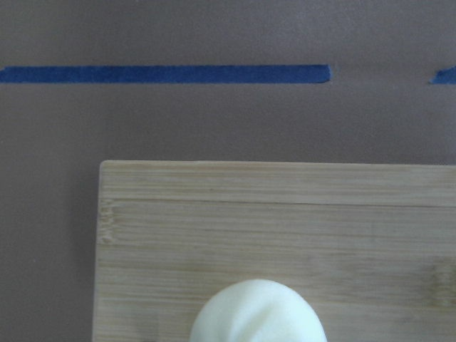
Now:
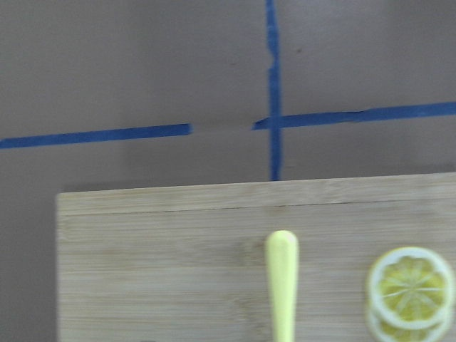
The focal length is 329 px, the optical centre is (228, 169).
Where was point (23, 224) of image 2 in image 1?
[32, 212]
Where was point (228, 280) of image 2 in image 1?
[406, 330]
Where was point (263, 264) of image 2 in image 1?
out of view
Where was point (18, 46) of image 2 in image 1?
out of view
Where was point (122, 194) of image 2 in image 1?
[221, 170]
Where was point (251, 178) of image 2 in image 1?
[433, 160]
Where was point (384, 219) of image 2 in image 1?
out of view
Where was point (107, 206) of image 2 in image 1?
[193, 189]
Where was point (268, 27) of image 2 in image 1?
out of view
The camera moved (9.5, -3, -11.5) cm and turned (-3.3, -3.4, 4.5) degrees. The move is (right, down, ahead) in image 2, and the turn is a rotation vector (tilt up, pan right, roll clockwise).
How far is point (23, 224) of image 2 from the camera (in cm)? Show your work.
In image 1: (32, 212)
Lens distortion: small
With the camera's turn undone = (32, 212) rotated by (3.3, 3.4, -4.5) degrees = (62, 206)
Parallax in x = 62 - 23 = 39 px
Pixels from centre = 62 - 228 = -166 px
Depth = (focal length · move right - pixels from centre · move ahead) / parallax = (329 · 9.5 - (-166) · (-11.5)) / 39 = (3125.5 - 1909) / 39 = 1216.5 / 39 = 31.2 cm
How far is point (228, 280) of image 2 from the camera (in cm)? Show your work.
In image 1: (406, 330)
Lens distortion: small
With the camera's turn undone = (406, 330) rotated by (3.3, 3.4, -4.5) degrees = (439, 297)
Parallax in x = 439 - 228 = 211 px
Pixels from centre = 439 - 228 = 211 px
Depth = (focal length · move right - pixels from centre · move ahead) / parallax = (329 · 9.5 - 211 · (-11.5)) / 211 = (3125.5 - (-2426.5)) / 211 = 5552 / 211 = 26.3 cm
